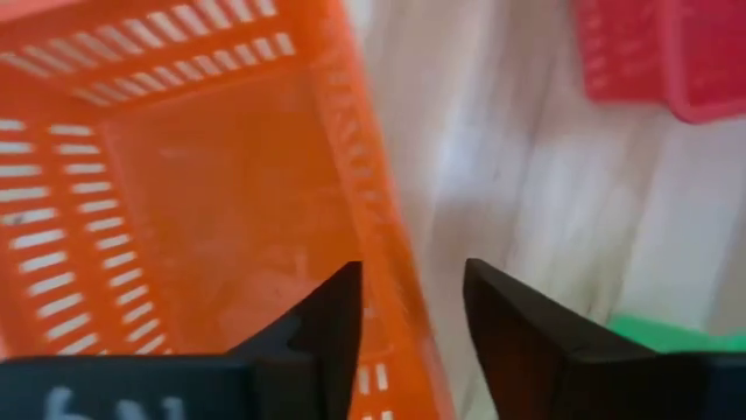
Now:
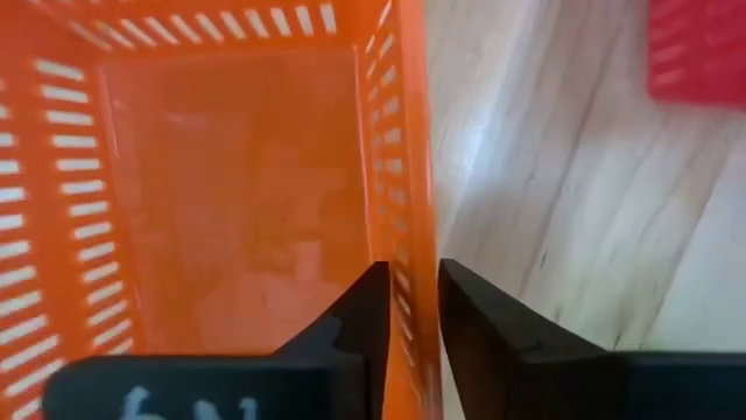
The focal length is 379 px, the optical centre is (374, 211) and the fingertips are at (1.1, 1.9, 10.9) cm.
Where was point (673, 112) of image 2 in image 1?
[610, 110]
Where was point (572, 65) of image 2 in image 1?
[523, 76]
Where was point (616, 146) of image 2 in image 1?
[566, 142]
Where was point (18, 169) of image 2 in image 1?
[52, 215]
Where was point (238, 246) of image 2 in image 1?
[245, 258]
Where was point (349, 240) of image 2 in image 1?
[335, 242]
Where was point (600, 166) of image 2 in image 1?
[555, 160]
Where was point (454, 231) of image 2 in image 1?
[435, 230]
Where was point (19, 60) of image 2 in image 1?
[40, 128]
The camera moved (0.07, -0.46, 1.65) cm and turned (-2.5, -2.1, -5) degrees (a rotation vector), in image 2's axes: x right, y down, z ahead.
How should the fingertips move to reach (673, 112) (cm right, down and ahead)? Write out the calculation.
Match in image 1: (610, 110)
Lens distortion: small
With the camera's turn undone = (610, 110) rotated by (2.5, 2.1, 5) degrees = (642, 112)
Shift in x = 642 - 673 = -31 px
Pixels from centre = 642 - 374 = 268 px
Depth = (focal length × move right - pixels from centre × move ahead) / shift = (379 × 0.07 - 268 × 1.65) / (-31) = (26.53 - 442.2) / (-31) = -415.67 / (-31) = 13.4 cm
Right of the camera ≈ 10.7 cm
Down from the camera ≈ -3.6 cm
Offset = (right, down, depth) - fingertips = (10.7, -3.6, 13.4) - (1.1, 1.9, 10.9) = (9.6, -5.5, 2.5) cm
Between the fingers? no
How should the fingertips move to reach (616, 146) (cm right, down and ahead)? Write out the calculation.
Match in image 1: (566, 142)
Lens distortion: small
With the camera's turn undone = (566, 142) rotated by (2.5, 2.1, 5) degrees = (592, 141)
Shift in x = 592 - 616 = -24 px
Pixels from centre = 592 - 374 = 218 px
Depth = (focal length × move right - pixels from centre × move ahead) / shift = (379 × 0.07 - 218 × 1.65) / (-24) = (26.53 - 359.7) / (-24) = -333.17 / (-24) = 13.9 cm
Right of the camera = (x - centre x) × depth / focal length = (616 - 374) × 13.9 / 379 = 8.9 cm
Down from the camera = (y - centre y) × depth / focal length = (146 - 211) × 13.9 / 379 = -2.4 cm
Offset = (right, down, depth) - fingertips = (8.9, -2.4, 13.9) - (1.1, 1.9, 10.9) = (7.8, -4.3, 3.0) cm
Between the fingers? no
